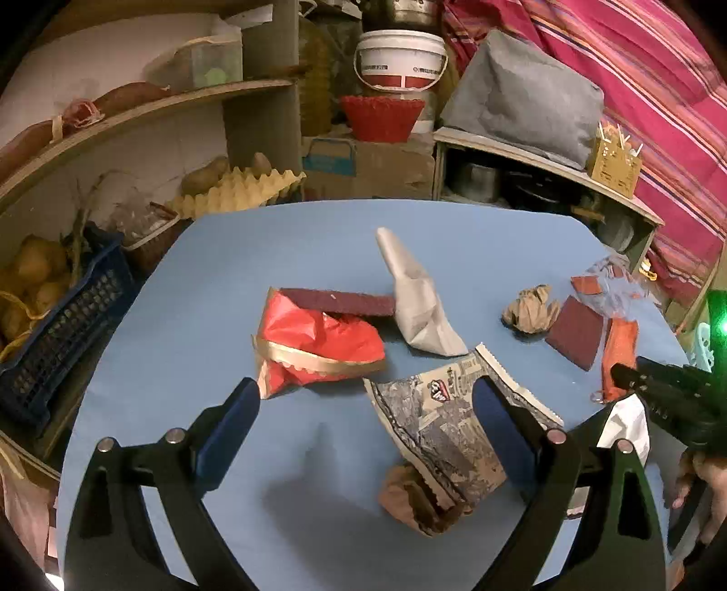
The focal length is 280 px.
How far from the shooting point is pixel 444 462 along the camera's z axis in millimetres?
115

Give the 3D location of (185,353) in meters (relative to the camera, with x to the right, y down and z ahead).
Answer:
(-0.158, 0.048, 0.209)

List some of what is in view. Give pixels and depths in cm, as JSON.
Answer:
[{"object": "red wrapper", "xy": [318, 341], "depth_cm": 17.8}, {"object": "grey cloth", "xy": [418, 300], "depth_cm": 19.6}, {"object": "printed packet", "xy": [436, 418], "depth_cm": 14.0}]

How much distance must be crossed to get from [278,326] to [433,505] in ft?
0.443

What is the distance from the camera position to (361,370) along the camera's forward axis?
0.532ft

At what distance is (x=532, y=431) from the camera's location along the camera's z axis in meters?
0.068

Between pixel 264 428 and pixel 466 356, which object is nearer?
pixel 264 428

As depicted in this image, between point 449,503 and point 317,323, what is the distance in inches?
5.25

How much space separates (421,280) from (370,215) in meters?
0.192

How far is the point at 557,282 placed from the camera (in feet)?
0.928

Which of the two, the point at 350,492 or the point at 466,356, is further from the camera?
the point at 466,356

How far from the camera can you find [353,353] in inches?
6.82

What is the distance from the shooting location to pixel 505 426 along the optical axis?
7.8 centimetres

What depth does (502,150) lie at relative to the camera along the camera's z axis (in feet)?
1.890

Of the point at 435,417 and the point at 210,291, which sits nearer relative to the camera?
the point at 435,417

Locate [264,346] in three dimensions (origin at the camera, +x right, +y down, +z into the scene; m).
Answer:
(-0.063, 0.030, 0.168)

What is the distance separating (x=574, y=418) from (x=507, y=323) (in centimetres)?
10.7

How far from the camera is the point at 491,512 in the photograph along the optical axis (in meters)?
0.123
